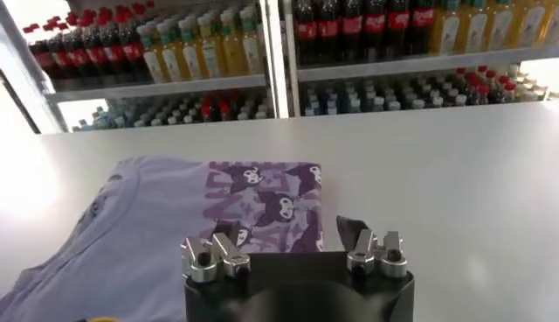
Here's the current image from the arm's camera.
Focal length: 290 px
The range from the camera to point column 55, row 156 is 49.0cm.
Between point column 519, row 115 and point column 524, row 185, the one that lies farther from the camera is point column 519, row 115.
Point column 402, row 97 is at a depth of 108.7cm.
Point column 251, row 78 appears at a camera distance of 99.7cm.
